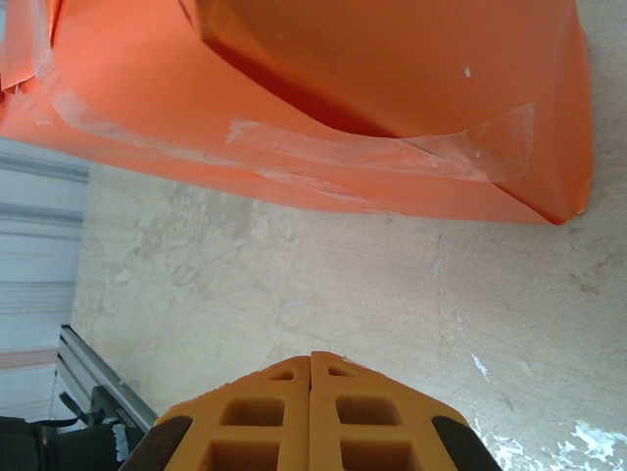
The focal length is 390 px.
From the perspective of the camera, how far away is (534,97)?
0.092 m

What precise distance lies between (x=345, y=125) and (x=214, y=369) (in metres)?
0.275

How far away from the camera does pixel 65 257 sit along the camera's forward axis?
2.033 ft

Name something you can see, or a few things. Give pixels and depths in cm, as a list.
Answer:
- paper (391, 59): 6.2 cm

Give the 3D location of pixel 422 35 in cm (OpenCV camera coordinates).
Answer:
(1.9, -3.3, 6.5)

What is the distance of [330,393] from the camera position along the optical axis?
7.2 cm

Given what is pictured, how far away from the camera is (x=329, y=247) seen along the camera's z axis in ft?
0.734

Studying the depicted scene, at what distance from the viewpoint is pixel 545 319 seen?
0.143m

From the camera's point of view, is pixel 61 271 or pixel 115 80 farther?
pixel 61 271

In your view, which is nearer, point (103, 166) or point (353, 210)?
point (353, 210)

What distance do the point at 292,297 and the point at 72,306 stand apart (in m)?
0.556

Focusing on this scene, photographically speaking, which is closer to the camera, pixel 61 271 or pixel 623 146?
pixel 623 146

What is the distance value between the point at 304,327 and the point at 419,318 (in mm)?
78

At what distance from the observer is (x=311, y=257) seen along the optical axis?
0.768ft

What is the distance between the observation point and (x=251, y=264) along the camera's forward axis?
276mm

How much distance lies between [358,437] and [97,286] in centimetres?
54.5

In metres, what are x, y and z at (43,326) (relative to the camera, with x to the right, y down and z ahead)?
(-0.427, 0.148, 0.611)

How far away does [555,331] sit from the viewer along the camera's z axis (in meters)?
0.141
